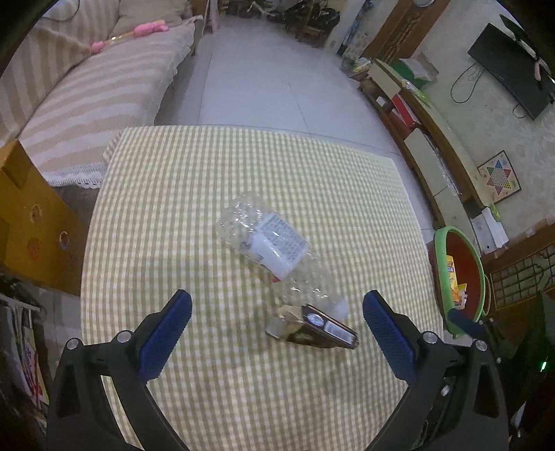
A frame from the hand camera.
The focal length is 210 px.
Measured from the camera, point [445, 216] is 102.2 cm away.
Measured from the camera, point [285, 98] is 118.1 cm away.
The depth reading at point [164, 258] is 21.1 cm.
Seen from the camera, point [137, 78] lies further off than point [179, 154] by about 13.0 cm.
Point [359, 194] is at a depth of 33.7 cm.
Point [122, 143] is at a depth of 24.9 cm.
